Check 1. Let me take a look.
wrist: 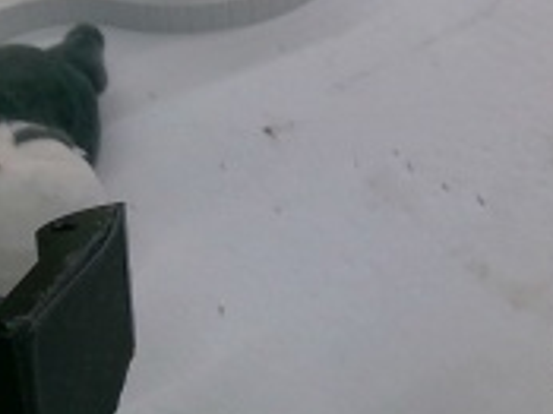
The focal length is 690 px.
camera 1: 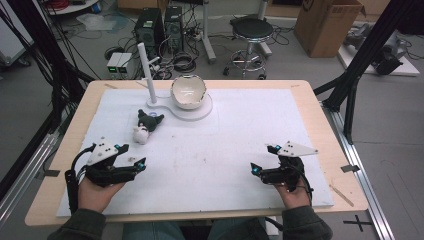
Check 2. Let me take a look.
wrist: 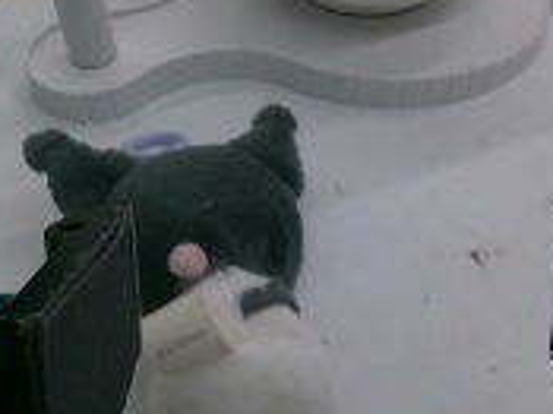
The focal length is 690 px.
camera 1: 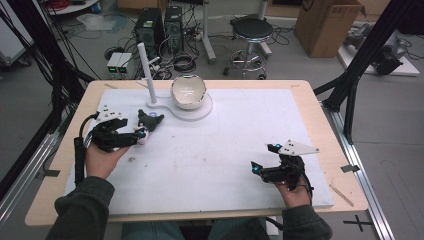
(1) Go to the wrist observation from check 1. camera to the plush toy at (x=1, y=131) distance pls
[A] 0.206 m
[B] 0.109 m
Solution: [A] 0.206 m
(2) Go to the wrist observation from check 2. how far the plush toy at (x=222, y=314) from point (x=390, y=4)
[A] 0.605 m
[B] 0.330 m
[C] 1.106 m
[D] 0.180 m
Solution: [D] 0.180 m
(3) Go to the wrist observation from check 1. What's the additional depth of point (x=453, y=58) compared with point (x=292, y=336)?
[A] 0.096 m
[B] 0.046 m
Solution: [A] 0.096 m
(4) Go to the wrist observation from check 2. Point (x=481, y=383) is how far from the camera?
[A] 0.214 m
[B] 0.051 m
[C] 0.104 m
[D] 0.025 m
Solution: [A] 0.214 m
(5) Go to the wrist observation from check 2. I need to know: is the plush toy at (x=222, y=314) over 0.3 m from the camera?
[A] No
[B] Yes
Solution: [A] No
